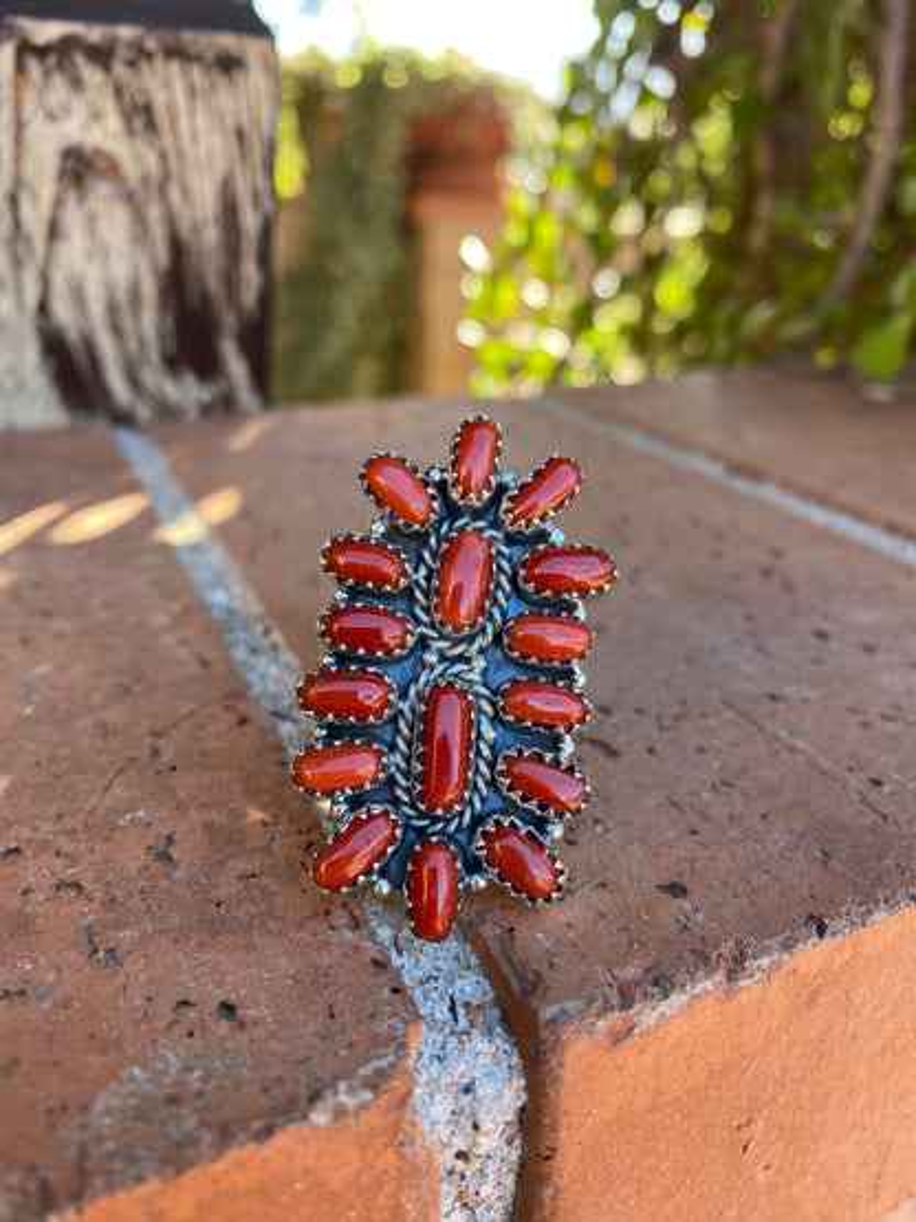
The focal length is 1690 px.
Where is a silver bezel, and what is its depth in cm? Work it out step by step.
Position in the image: (421, 754)
Endpoints: (441, 681), (443, 822)
Size in pixels = sqrt((443 - 441)^2 + (822 - 681)^2) = 141 px
Real size: about 1.4 cm
Distance from the camera = focal length * real size / size in pixels = 1690 * 1.4 / 141 = 16.8 cm
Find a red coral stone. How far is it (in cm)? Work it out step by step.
Position in the image: (445, 747)
Endpoints: (441, 809), (450, 688)
Size in pixels = sqrt((450 - 441)^2 + (809 - 688)^2) = 121 px
Real size: about 1.2 cm
Distance from the camera = focal length * real size / size in pixels = 1690 * 1.2 / 121 = 16.8 cm
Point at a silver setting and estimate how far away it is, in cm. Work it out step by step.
Position in the image: (456, 672)
Endpoints: (456, 897), (474, 417)
Size in pixels = sqrt((474 - 456)^2 + (897 - 417)^2) = 480 px
Real size: about 5.0 cm
Distance from the camera = focal length * real size / size in pixels = 1690 * 5.0 / 480 = 17.6 cm
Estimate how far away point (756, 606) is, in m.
0.226
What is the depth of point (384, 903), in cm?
16.7
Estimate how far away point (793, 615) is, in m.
0.224
